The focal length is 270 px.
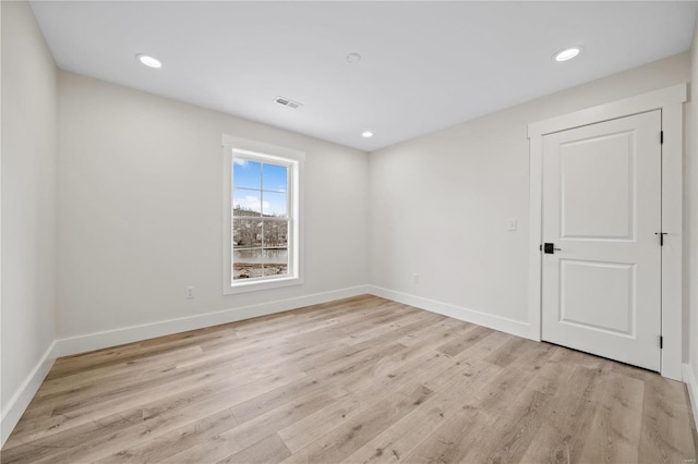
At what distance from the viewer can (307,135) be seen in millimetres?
3992

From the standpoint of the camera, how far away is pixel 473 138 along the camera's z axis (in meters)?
3.33

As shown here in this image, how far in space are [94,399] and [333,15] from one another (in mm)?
2988

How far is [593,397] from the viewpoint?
1.85 metres

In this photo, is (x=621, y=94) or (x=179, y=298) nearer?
(x=621, y=94)

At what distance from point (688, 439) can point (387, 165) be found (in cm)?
394

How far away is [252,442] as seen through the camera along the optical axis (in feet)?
4.68

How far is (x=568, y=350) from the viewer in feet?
8.43

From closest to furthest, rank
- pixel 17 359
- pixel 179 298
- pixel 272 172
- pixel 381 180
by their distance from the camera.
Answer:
pixel 17 359 < pixel 179 298 < pixel 272 172 < pixel 381 180

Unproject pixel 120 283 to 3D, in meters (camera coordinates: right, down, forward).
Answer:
(-2.22, 0.50, 2.62)

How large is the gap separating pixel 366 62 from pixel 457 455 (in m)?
2.73

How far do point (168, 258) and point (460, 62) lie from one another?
3389mm

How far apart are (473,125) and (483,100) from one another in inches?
18.7

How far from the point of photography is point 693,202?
192cm

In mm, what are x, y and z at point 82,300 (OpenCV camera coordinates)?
(-2423, 619, 2451)

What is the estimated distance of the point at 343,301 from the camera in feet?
14.0

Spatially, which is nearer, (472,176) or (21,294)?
(21,294)

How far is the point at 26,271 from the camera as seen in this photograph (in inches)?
69.4

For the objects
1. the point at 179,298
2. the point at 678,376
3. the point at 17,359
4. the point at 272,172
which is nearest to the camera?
the point at 17,359

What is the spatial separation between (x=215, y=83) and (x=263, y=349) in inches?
102

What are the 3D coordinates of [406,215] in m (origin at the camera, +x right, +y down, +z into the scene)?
(0.88, -0.26, 4.17)

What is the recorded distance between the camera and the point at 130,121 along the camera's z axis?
268 cm

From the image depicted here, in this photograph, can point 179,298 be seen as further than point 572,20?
Yes
